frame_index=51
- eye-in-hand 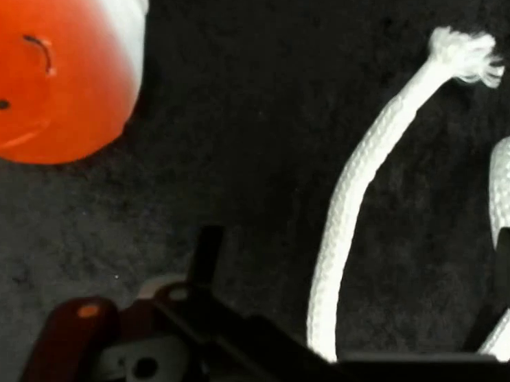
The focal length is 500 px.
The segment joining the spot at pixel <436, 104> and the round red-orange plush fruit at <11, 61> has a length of 18.5 centimetres.
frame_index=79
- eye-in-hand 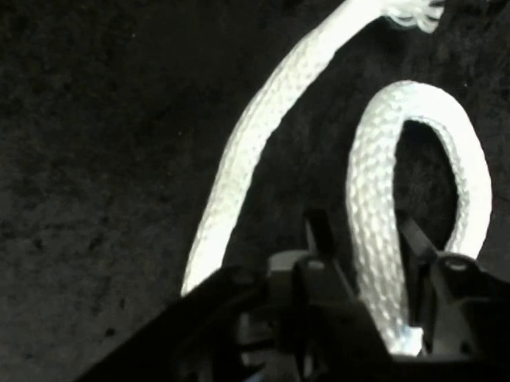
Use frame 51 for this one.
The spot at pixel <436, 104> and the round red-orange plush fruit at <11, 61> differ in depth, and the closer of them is the round red-orange plush fruit at <11, 61>.
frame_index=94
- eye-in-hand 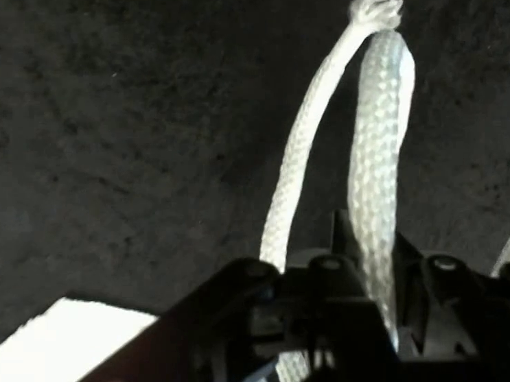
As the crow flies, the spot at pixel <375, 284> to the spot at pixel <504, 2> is 23.1 centimetres.
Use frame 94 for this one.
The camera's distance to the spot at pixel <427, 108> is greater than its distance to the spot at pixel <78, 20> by 5.2 centimetres.
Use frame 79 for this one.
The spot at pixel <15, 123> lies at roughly 18.6 centimetres from the camera.
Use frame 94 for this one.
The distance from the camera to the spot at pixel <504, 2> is 28.8 centimetres.
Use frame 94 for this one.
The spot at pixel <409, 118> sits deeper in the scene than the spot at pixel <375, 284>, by 16.7 centimetres.
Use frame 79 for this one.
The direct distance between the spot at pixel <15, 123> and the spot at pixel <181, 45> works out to 6.7 centimetres.
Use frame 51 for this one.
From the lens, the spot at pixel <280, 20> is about 22.0 centimetres away.
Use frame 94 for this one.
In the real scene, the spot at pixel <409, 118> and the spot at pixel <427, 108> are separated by 1.3 centimetres, point to point.
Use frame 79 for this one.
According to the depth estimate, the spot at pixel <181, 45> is 19.0 centimetres from the camera.
